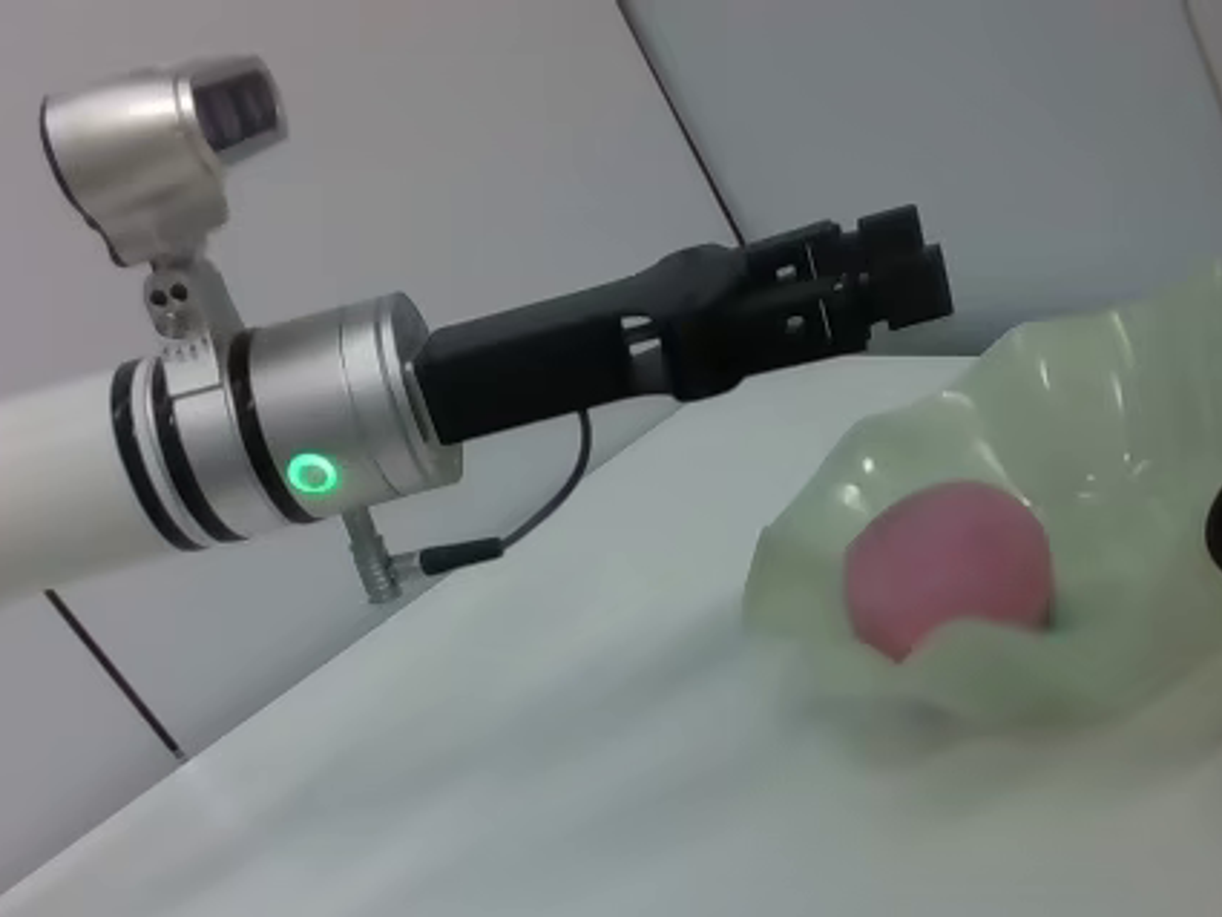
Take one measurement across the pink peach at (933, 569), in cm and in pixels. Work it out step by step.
Actual span ≈ 6.8 cm
Endpoints: (845, 590), (1047, 543)
Span in pixels = √((1047 - 845)² + (590 - 543)²) = 207 px
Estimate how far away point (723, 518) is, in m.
0.790
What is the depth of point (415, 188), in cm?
87.5
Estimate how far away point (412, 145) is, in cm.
87.0
